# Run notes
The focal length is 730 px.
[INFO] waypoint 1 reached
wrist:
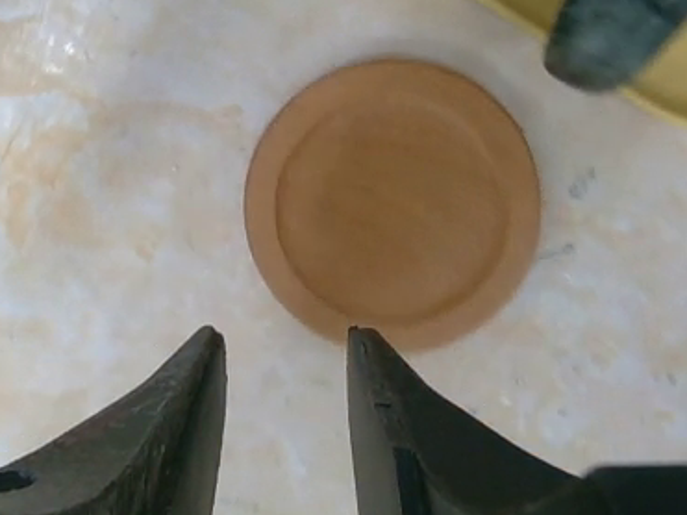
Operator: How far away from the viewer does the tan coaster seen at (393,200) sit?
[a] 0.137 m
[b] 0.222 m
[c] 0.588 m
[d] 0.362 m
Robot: [b]
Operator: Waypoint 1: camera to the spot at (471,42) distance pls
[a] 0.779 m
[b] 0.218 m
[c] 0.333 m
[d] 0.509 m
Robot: [b]
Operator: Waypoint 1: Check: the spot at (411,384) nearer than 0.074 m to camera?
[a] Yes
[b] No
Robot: [b]
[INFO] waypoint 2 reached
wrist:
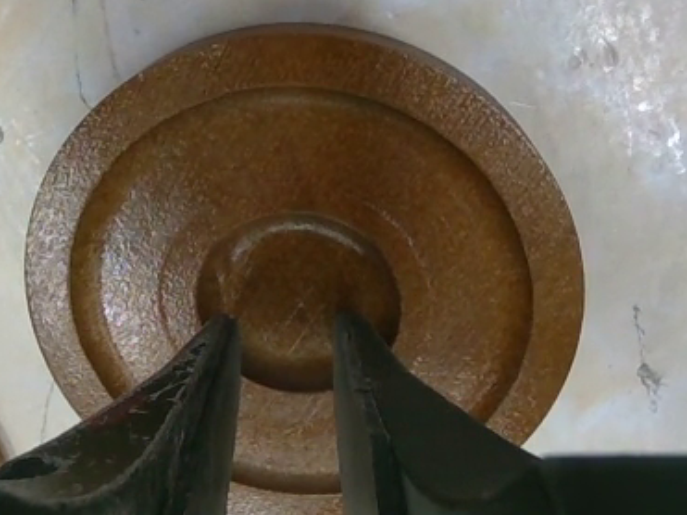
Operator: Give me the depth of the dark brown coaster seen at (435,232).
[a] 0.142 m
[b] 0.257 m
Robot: [a]
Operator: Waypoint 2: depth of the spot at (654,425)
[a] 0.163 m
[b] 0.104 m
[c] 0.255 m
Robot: [a]
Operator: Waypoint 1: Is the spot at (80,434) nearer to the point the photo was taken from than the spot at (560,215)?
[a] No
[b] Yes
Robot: [b]
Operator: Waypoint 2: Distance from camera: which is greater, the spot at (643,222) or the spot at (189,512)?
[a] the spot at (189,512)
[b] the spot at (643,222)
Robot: [b]
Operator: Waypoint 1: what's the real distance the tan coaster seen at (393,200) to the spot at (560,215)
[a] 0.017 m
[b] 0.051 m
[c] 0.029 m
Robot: [b]
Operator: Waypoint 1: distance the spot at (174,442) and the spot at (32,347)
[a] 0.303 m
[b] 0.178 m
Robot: [b]
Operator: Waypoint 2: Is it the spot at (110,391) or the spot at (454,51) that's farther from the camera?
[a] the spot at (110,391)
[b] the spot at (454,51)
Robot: [a]
